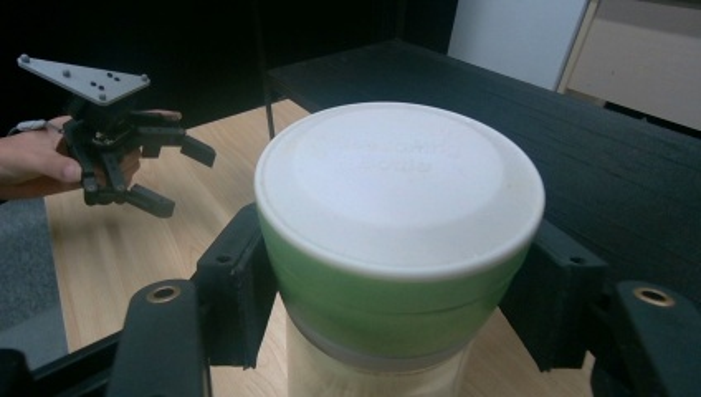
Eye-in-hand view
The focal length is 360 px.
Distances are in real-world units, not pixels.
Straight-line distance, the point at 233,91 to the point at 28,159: 1.22 m.
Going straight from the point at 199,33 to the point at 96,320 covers 1.20 m.
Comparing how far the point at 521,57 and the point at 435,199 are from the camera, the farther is the point at 521,57.
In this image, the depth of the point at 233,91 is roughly 1.45 m.
